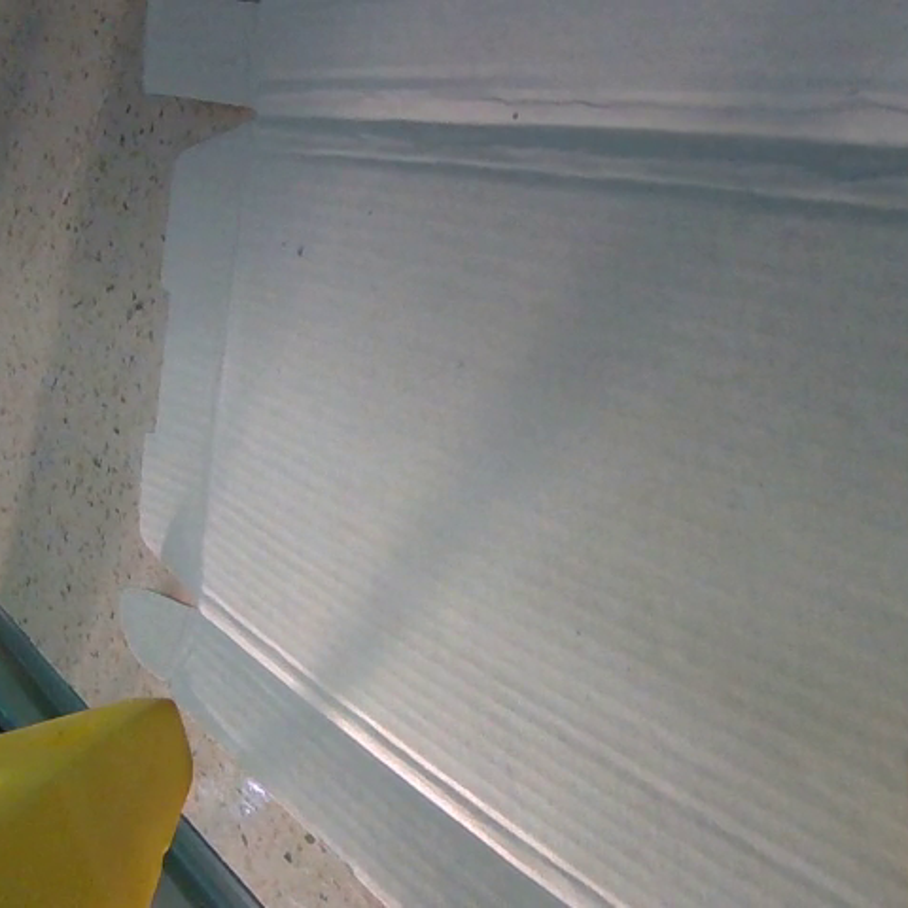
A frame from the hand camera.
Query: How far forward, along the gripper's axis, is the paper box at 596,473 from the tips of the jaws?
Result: That'd be 4.3 cm.
